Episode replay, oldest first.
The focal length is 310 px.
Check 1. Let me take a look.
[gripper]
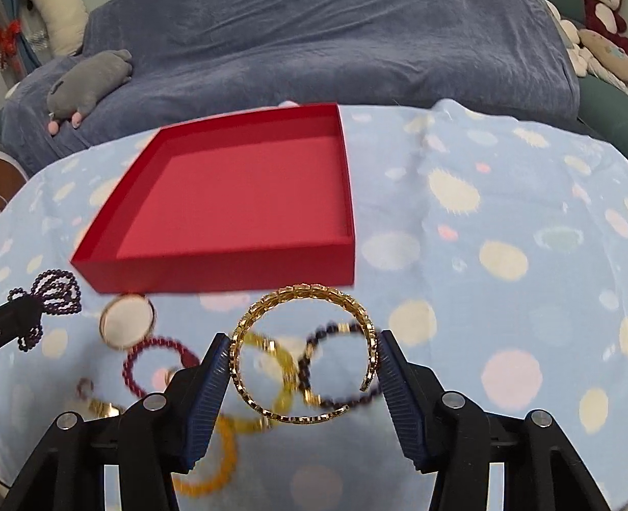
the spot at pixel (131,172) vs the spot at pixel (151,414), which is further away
the spot at pixel (131,172)
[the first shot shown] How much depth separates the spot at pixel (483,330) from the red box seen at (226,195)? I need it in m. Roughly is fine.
around 0.13 m
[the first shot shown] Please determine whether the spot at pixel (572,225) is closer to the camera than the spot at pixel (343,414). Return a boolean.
false
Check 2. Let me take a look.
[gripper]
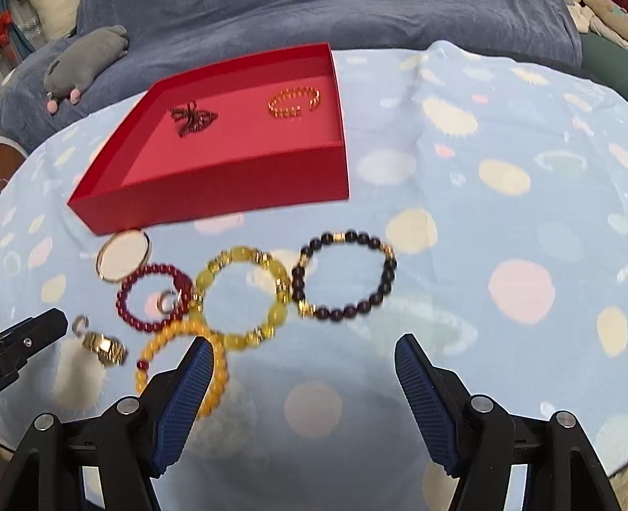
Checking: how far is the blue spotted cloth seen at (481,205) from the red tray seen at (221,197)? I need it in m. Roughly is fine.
around 0.19 m
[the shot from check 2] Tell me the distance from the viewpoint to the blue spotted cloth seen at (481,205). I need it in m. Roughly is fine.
around 0.20 m
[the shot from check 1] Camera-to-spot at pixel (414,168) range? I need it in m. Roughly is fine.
around 0.31 m
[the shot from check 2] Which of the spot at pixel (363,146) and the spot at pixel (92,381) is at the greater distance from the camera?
the spot at pixel (363,146)
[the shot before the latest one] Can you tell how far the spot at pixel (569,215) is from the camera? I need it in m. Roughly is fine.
around 0.26 m
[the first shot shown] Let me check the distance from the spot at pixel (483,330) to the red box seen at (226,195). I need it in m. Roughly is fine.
around 0.27 m
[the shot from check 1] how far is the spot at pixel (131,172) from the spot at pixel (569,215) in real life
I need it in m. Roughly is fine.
around 0.49 m
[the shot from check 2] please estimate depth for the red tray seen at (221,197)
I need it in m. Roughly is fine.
around 0.22 m
